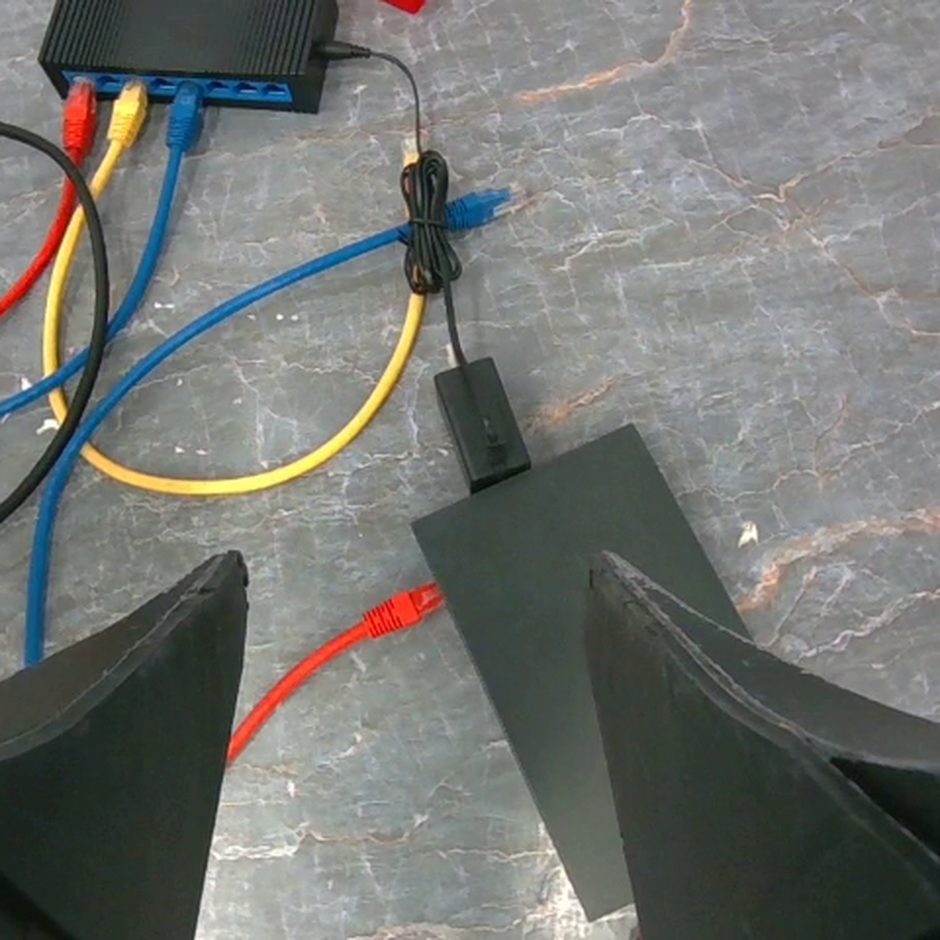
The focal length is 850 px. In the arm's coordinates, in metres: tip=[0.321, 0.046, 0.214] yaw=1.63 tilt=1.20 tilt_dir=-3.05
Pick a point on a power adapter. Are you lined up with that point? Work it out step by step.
Power adapter: at (482, 422)
Going straight down, the gripper lands at: (461, 671)
Gap right in the image ≈ 0.012 m
Gap up in the image ≈ 0.093 m
Image right, in the arm's axes = (cos(yaw), sin(yaw)) = (cos(1.63), sin(1.63)) = (-0.059, 0.998)
Image up, in the arm's axes = (-sin(yaw), cos(yaw)) = (-0.998, -0.059)
Move = gap right · image right + gap up · image up = 0.012 · (-0.059, 0.998) + 0.093 · (-0.998, -0.059) = (-0.094, 0.006) m
Goal = tip + move = (0.321, 0.046) + (-0.094, 0.006) = (0.227, 0.052) m
Length of the move = √((-0.094)² + 0.006²) = 0.094 m
Lined up (within 0.02 m)? 0.094 ≥ 0.02, so no
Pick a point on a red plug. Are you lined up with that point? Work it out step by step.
Red plug: at (398, 611)
Going straight down, the gripper lands at: (461, 671)
Gap right in the image ≈ -0.024 m
Gap up in the image ≈ 0.021 m
Image right, in the arm's axes = (cos(yaw), sin(yaw)) = (cos(1.63), sin(1.63)) = (-0.059, 0.998)
Image up, in the arm's axes = (-sin(yaw), cos(yaw)) = (-0.998, -0.059)
Move = gap right · image right + gap up · image up = -0.024 · (-0.059, 0.998) + 0.021 · (-0.998, -0.059) = (-0.020, -0.025) m
Goal = tip + move = (0.321, 0.046) + (-0.020, -0.025) = (0.301, 0.021) m
Length of the move = √((-0.020)² + (-0.025)²) = 0.032 m
Lined up (within 0.02 m)? 0.032 ≥ 0.02, so no
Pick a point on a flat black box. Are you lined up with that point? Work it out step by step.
Flat black box: at (535, 568)
Going straight down, the gripper lands at: (461, 671)
Gap right in the image ≈ 0.030 m
Gap up in the image ≈ 0.036 m
Image right, in the arm's axes = (cos(yaw), sin(yaw)) = (cos(1.63), sin(1.63)) = (-0.059, 0.998)
Image up, in the arm's axes = (-sin(yaw), cos(yaw)) = (-0.998, -0.059)
Move = gap right · image right + gap up · image up = 0.030 · (-0.059, 0.998) + 0.036 · (-0.998, -0.059) = (-0.038, 0.028) m
Goal = tip + move = (0.321, 0.046) + (-0.038, 0.028) = (0.283, 0.074) m
Length of the move = √((-0.038)² + 0.028²) = 0.047 m
Lined up (within 0.02 m)? 0.047 ≥ 0.02, so no
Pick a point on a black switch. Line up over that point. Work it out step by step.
Black switch: at (188, 44)
Going straight down, the gripper lands at: (461, 671)
Gap right in the image ≈ -0.128 m
Gap up in the image ≈ 0.300 m
Image right, in the arm's axes = (cos(yaw), sin(yaw)) = (cos(1.63), sin(1.63)) = (-0.059, 0.998)
Image up, in the arm's axes = (-sin(yaw), cos(yaw)) = (-0.998, -0.059)
Move = gap right · image right + gap up · image up = -0.128 · (-0.059, 0.998) + 0.300 · (-0.998, -0.059) = (-0.292, -0.145) m
Goal = tip + move = (0.321, 0.046) + (-0.292, -0.145) = (0.029, -0.099) m
Length of the move = √((-0.292)² + (-0.145)²) = 0.326 m
Lined up before the move (within 0.02 m)? 0.326 ≥ 0.02, so no
